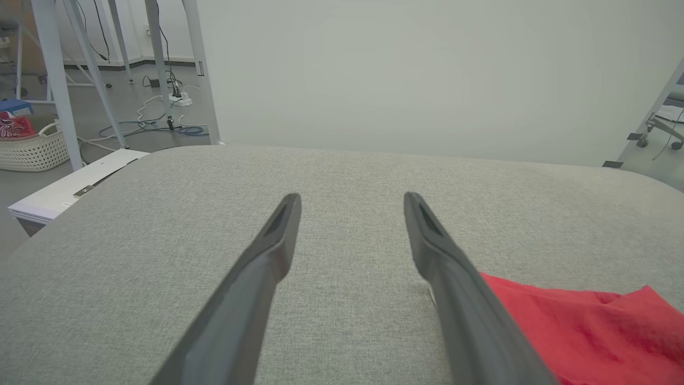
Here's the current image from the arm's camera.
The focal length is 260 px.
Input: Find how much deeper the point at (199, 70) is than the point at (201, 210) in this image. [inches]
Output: approx. 12.9 in
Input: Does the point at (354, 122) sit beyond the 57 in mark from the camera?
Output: no
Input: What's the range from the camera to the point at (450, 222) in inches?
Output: approx. 12.5 in
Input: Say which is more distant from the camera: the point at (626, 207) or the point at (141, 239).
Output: the point at (626, 207)
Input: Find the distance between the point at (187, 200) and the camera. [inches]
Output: approx. 12.9 in
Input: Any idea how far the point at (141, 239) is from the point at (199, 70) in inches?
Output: approx. 20.6 in
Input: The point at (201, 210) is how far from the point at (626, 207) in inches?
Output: approx. 24.2 in
